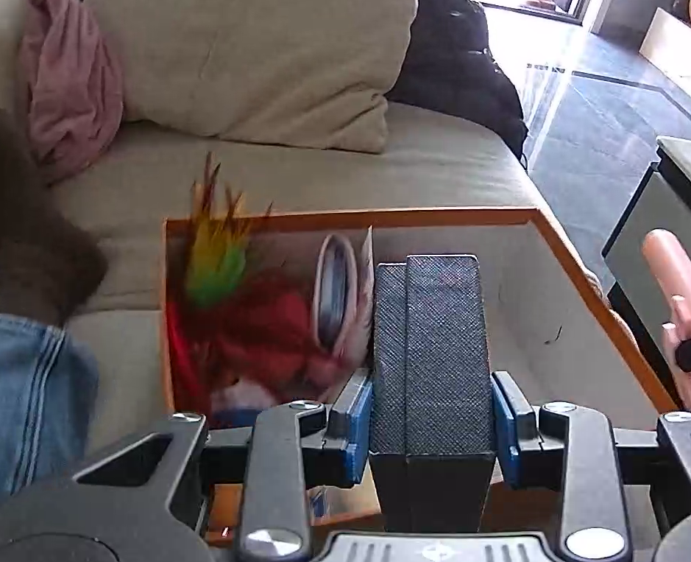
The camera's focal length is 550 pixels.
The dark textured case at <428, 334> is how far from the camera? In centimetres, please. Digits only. 13.7
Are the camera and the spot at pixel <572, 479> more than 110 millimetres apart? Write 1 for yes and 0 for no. 0
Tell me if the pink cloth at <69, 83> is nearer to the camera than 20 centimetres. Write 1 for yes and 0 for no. 0
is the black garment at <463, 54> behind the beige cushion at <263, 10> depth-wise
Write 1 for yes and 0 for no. 1
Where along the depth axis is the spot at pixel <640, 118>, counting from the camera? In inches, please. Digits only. 73.0
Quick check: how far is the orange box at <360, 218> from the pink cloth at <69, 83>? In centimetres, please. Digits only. 35.5
